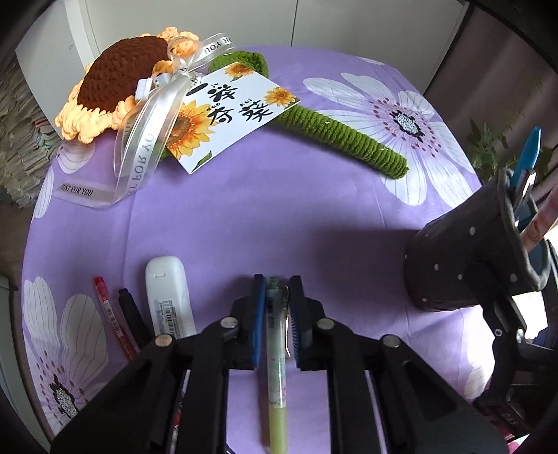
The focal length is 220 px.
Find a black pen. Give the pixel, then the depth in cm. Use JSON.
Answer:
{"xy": [132, 318], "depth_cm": 9.9}

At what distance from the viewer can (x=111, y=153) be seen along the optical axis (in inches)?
6.22

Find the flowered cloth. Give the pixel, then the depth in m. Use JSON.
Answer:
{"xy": [279, 209], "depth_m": 0.148}

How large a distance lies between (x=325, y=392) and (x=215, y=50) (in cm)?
31.2

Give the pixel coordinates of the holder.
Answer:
(464, 265)

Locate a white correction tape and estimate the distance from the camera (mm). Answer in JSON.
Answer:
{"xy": [167, 297], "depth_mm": 102}

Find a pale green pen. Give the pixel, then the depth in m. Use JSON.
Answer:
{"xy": [277, 366], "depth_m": 0.102}

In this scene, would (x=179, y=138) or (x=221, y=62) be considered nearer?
(x=179, y=138)

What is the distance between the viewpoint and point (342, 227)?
14.8 cm

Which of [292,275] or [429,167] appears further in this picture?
[429,167]

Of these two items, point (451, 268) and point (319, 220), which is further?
point (319, 220)

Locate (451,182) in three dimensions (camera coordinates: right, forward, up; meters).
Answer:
(0.198, 0.184, 0.053)

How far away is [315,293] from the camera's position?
12.8cm

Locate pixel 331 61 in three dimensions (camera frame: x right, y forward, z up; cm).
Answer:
(8.3, 26.2, 26.9)

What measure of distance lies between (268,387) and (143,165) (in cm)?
16.5

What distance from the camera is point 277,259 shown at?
13.5cm

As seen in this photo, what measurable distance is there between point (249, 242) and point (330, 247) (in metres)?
0.054

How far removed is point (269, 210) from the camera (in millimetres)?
148

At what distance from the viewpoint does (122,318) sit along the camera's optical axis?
10.5cm

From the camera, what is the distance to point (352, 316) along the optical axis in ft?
0.405

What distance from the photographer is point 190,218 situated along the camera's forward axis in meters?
0.140

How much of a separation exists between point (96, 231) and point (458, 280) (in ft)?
0.828

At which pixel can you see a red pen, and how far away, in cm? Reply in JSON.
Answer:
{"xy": [111, 314], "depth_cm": 10.0}
